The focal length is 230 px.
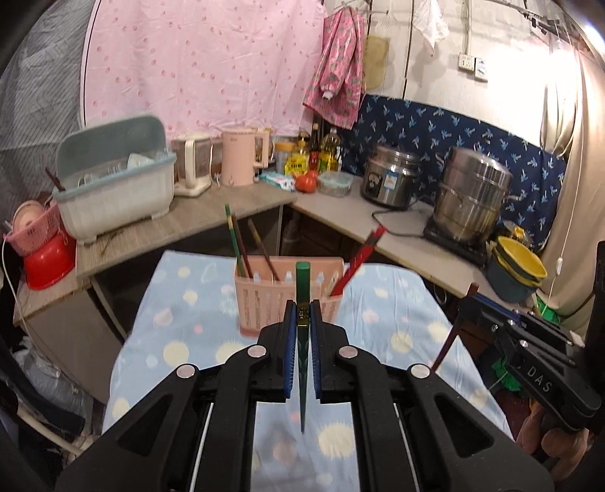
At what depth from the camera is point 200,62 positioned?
2.103ft

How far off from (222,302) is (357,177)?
1172mm

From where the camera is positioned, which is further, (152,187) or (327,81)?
(327,81)

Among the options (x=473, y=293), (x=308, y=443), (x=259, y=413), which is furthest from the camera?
(x=259, y=413)

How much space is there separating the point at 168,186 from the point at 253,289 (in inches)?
19.06

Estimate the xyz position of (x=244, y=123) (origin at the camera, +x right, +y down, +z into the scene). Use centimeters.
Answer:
(-27.8, -58.6, 98.0)

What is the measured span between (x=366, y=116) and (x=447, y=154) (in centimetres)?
50.0

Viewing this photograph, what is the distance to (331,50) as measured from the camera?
910 millimetres

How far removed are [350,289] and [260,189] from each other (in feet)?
1.88

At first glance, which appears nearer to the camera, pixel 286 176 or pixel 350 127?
pixel 286 176

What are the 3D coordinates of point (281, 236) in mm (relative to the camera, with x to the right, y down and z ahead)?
(-106, -48, 1139)

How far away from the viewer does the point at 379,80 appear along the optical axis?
107.1cm

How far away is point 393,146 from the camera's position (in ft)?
3.04

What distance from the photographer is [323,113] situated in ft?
3.79

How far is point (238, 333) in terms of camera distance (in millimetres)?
424

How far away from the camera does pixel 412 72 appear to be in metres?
0.93

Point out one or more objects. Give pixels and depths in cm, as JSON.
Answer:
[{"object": "green chopstick", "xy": [303, 288], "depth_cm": 11.7}, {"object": "pink holder", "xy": [265, 303], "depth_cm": 37.7}]

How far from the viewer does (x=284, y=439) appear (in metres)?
0.26
